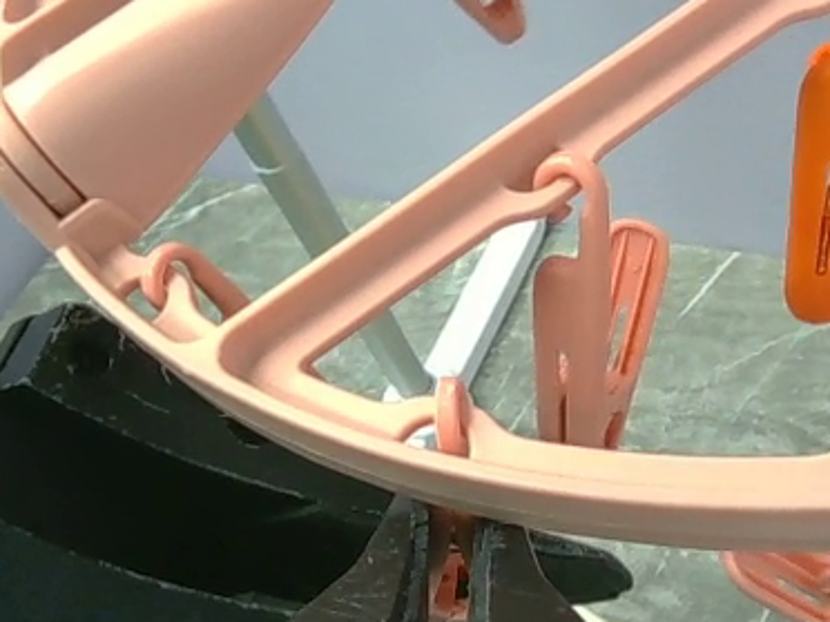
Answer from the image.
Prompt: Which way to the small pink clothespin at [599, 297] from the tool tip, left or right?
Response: right

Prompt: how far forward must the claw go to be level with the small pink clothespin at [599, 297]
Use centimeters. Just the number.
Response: 2.5

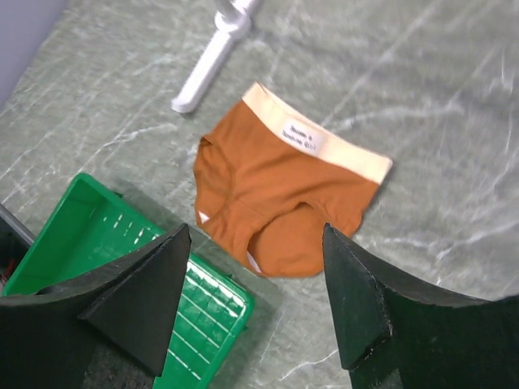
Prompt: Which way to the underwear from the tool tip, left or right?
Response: right

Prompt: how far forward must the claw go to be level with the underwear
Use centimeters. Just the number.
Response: 23.7

